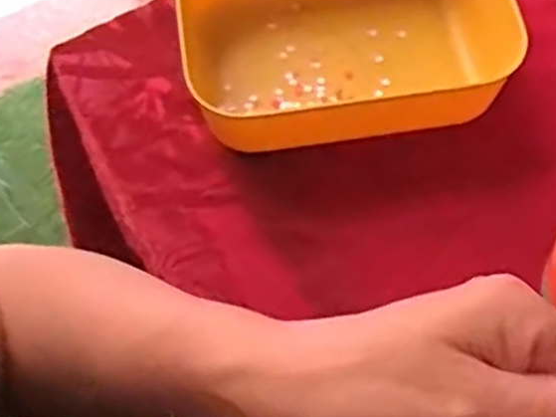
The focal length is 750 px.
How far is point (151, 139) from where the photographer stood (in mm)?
455

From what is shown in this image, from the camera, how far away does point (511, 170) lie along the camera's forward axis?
1.434ft

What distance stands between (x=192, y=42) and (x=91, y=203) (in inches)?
5.58

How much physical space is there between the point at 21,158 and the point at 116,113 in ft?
3.488

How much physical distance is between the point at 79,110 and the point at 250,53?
11.5 centimetres

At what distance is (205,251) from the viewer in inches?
16.84

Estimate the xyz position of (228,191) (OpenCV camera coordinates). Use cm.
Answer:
(-2.9, -1.0, 43.5)

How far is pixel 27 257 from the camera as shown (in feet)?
1.224

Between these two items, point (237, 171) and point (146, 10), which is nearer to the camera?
point (237, 171)

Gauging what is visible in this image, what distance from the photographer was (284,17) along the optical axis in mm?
489

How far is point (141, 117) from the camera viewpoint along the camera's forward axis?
46.3cm

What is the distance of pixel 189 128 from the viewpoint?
45.9 centimetres

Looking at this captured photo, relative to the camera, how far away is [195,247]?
1.409ft

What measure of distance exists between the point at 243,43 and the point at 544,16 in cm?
19.9

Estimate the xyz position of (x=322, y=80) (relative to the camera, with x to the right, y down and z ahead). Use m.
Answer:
(0.028, -0.080, 0.467)

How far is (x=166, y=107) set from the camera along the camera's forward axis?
46.6 cm

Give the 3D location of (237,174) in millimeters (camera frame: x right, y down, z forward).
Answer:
(-24, -20, 437)

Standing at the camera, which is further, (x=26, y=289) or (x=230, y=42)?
(x=230, y=42)

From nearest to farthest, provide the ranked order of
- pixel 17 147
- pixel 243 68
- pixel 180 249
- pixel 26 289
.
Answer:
pixel 26 289 → pixel 180 249 → pixel 243 68 → pixel 17 147

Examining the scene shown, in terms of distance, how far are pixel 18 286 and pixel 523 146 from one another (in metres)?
0.292

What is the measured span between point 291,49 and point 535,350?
299 millimetres

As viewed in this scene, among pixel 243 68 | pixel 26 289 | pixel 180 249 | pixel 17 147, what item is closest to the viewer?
pixel 26 289

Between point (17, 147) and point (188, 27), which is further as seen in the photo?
point (17, 147)
